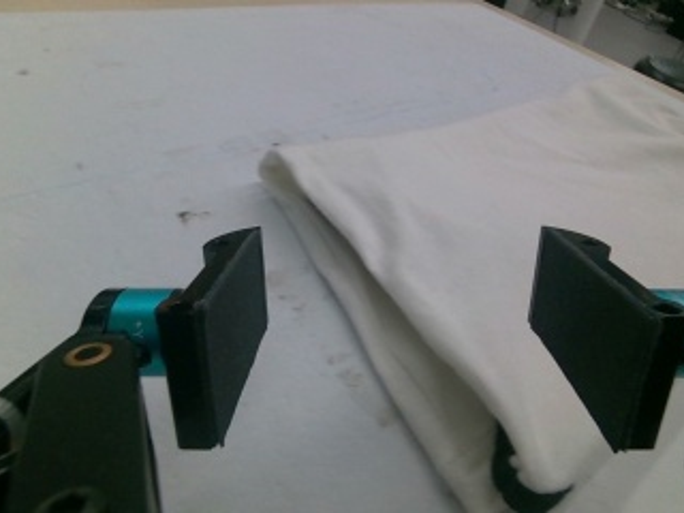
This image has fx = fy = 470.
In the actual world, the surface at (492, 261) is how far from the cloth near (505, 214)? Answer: About 43mm
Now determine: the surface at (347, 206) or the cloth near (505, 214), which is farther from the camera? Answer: The cloth near (505, 214)
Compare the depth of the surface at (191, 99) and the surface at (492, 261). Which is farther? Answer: The surface at (191, 99)
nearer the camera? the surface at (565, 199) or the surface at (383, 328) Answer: The surface at (383, 328)
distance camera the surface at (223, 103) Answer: About 279mm
